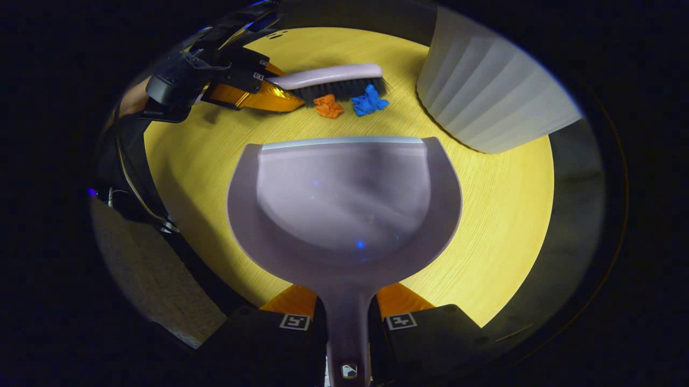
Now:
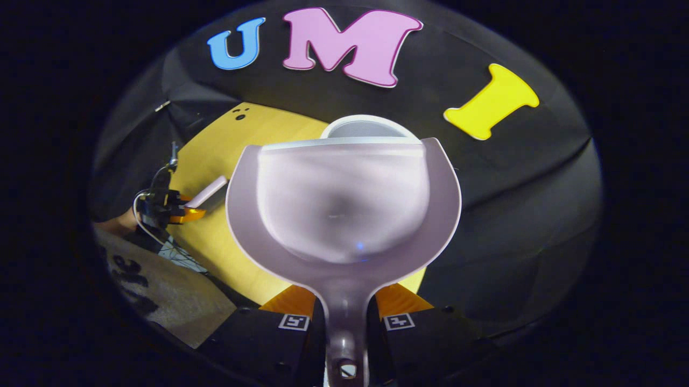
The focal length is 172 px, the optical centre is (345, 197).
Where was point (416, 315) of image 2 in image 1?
on the gripper
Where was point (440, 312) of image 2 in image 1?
on the gripper
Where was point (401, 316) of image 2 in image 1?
on the gripper
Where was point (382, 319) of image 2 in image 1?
on the gripper
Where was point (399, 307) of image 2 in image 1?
on the gripper
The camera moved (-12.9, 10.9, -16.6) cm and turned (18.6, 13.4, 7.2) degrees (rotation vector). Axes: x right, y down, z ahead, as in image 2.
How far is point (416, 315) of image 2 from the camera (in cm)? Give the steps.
In image 1: it moves with the camera, so can't triangulate
Estimated depth ≈ 6.3 cm
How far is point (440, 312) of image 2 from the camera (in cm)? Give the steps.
In image 1: it moves with the camera, so can't triangulate
Estimated depth ≈ 6.1 cm
